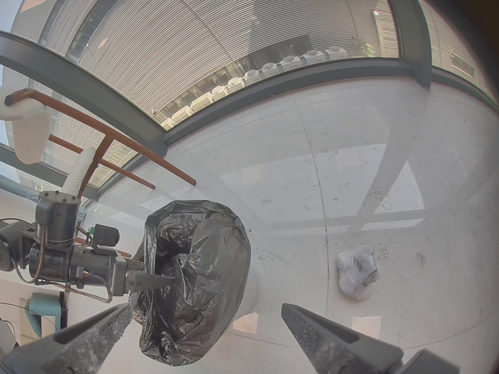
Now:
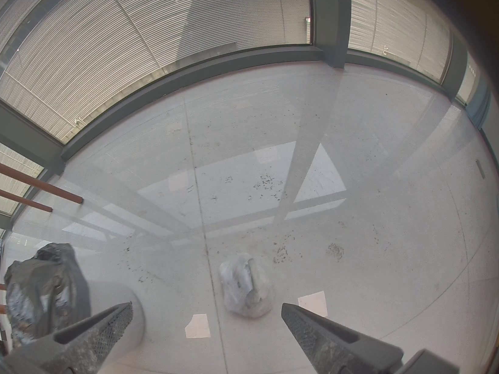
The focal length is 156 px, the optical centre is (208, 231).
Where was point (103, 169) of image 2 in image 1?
[217, 158]
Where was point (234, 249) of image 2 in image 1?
[349, 243]
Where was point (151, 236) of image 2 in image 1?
[276, 222]
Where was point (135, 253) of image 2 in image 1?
[257, 235]
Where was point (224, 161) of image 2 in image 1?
[343, 168]
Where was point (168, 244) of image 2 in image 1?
[292, 231]
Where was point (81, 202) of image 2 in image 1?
[193, 184]
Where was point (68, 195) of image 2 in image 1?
[182, 174]
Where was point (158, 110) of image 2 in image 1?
[270, 110]
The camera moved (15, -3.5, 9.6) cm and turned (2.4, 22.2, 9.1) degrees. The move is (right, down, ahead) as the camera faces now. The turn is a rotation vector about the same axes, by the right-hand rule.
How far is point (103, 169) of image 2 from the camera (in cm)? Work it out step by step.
In image 1: (217, 158)
Lens distortion: too large to triangulate
Depth ≈ 50.7 cm
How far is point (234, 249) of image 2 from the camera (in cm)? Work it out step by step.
In image 1: (349, 243)
Lens distortion: too large to triangulate
Depth ≈ 30.1 cm
